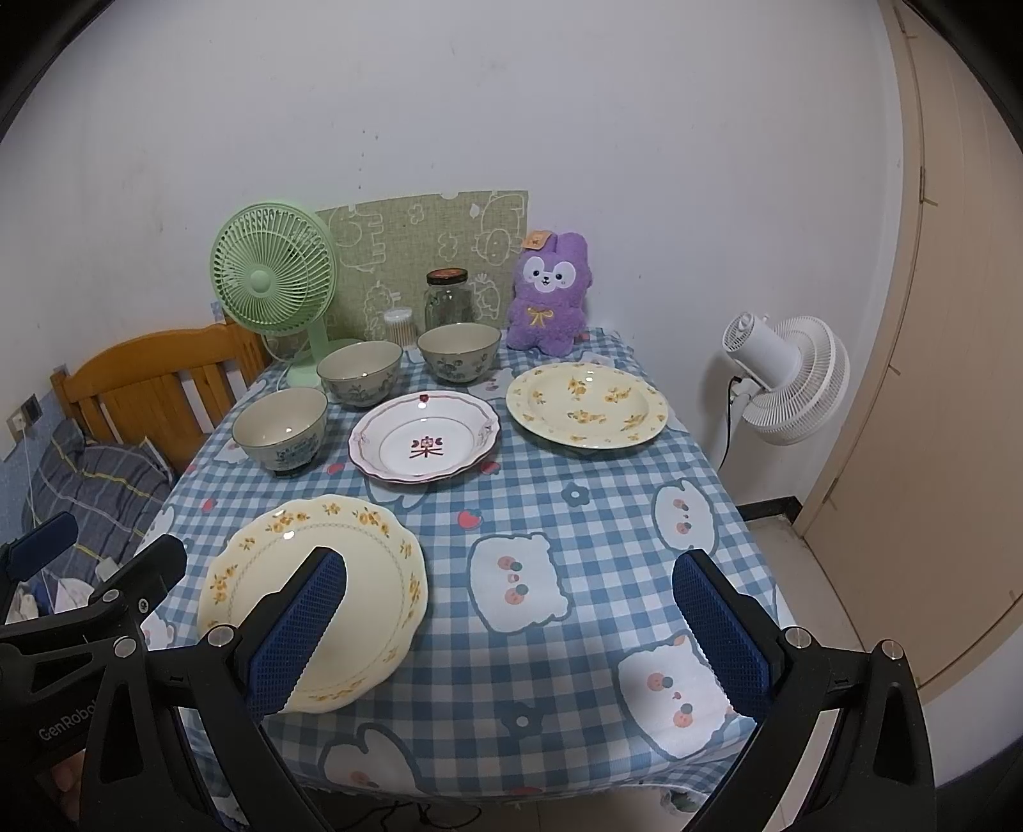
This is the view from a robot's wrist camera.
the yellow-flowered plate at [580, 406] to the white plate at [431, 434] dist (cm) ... 20.4
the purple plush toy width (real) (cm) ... 11.9
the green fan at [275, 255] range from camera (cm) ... 42.5
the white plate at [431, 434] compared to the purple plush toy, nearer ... white plate
